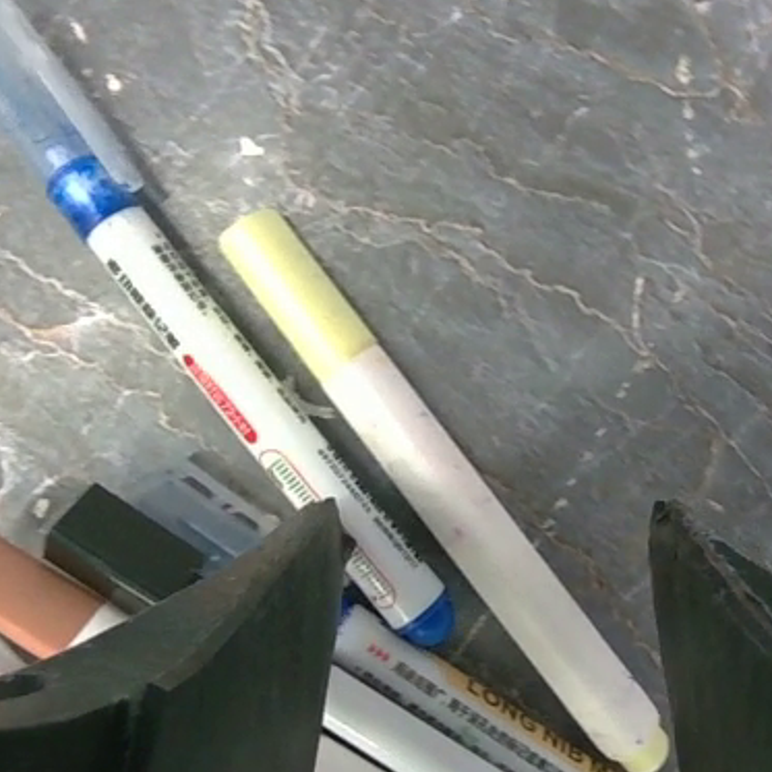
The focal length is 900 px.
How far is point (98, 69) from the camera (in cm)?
15.6
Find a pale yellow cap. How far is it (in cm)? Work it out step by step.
Location: (268, 255)
Edges: (241, 219), (348, 361)
Size in the image = sqrt((348 - 241)^2 + (361 - 219)^2) = 178 px
Actual size: about 3.0 cm
Distance = focal length * actual size / size in the image = 900 * 3.0 / 178 = 15.2 cm
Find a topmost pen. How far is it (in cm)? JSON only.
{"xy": [13, 75], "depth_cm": 15.4}
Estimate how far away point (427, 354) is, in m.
0.164
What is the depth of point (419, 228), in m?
0.161
